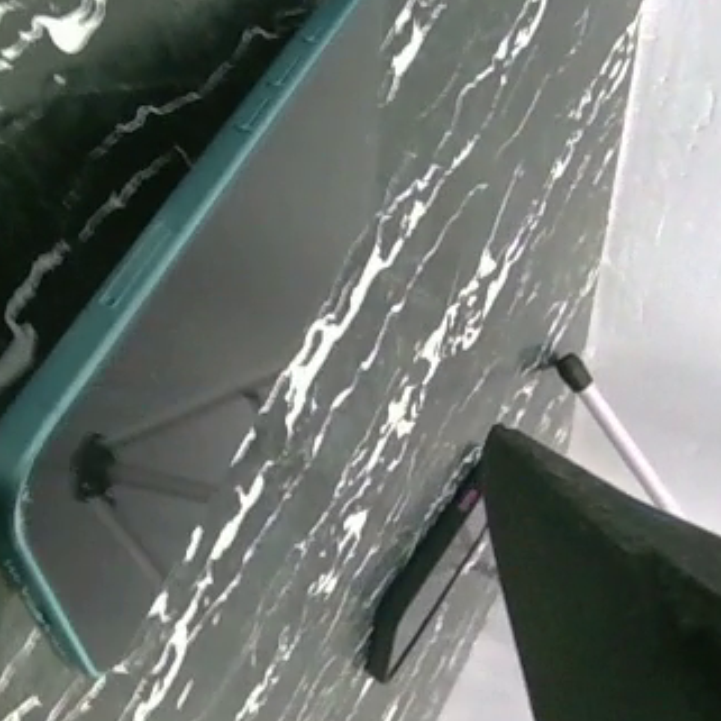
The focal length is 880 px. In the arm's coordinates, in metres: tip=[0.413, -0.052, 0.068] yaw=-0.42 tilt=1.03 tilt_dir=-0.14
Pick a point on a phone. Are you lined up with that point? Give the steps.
Phone: at (108, 457)
Going straight down, the gripper lands at: (148, 398)
Gap right in the image: about -0.014 m
Gap up in the image: about -0.004 m
Image right, in the arm's axes = (cos(yaw), sin(yaw)) = (cos(-0.42), sin(-0.42)) = (0.913, -0.408)
Image up, in the arm's axes = (-sin(yaw), cos(yaw)) = (0.408, 0.913)
Move = gap right * image right + gap up * image up = -0.014 * (0.913, -0.408) + (-0.004) * (0.408, 0.913) = (-0.014, 0.002) m
Goal = tip + move = (0.413, -0.052) + (-0.014, 0.002) = (0.399, -0.050) m
Distance to move = sqrt((-0.014)^2 + 0.002^2) = 0.014 m
Lined up (within 0.02 m)? 0.014 < 0.02, so yes
